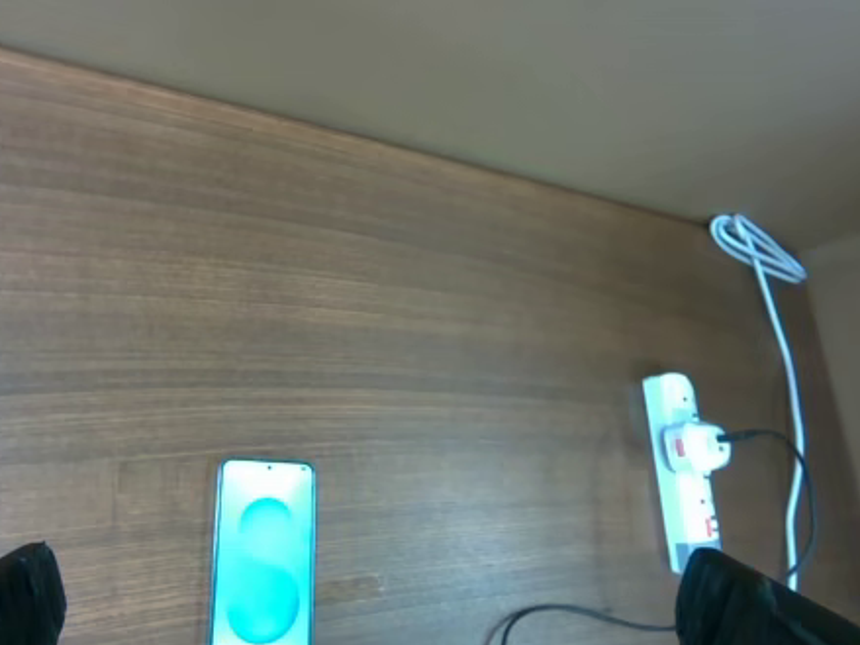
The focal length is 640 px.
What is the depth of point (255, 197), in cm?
50.7
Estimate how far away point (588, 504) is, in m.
0.604
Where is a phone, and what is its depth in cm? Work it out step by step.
Pixel: (267, 489)
Edges: (214, 573), (312, 577)
Span in the image = √((312 − 214)² + (577 − 573)²) = 98 px
Physical span ≈ 6.8 cm
Depth = focal length × physical span ÷ span in the image = 640 × 6.8 ÷ 98 = 44.4 cm
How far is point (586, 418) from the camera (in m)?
0.632
